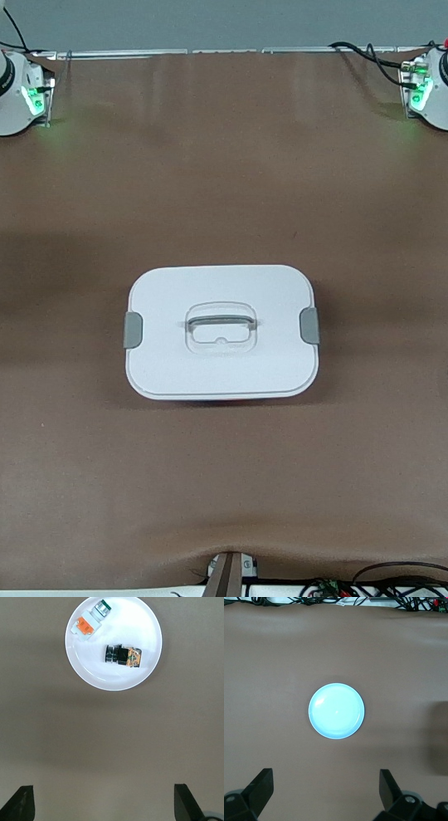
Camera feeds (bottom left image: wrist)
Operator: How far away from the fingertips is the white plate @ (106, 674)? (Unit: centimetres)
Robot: 33.9 centimetres.
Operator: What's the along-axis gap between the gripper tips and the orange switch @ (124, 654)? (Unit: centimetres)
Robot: 29.7 centimetres.
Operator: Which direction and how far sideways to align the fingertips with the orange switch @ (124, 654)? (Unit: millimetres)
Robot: 23 millimetres to the right.
